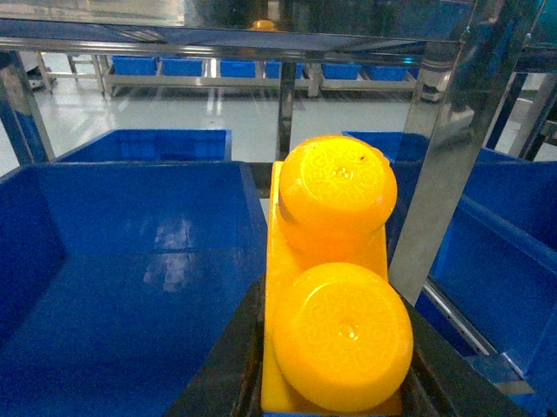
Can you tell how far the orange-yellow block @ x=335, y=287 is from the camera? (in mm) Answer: Somewhere near 66 mm.
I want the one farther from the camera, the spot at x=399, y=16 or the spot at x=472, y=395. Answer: That would be the spot at x=399, y=16.
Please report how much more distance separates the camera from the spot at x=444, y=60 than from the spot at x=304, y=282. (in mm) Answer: The gap is 125 mm.
